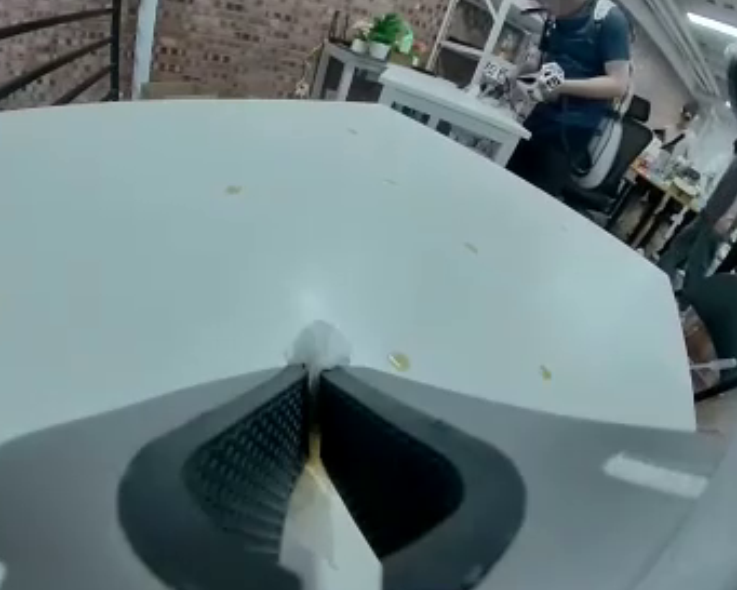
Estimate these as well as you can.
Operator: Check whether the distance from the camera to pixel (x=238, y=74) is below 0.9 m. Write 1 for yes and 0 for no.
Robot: 0
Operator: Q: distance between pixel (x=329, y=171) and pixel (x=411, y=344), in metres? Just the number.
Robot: 0.20
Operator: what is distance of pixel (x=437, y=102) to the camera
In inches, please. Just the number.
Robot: 41
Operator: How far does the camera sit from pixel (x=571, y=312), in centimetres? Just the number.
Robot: 26
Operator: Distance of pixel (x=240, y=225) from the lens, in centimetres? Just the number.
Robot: 20
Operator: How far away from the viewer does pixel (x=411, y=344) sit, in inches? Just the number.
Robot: 7
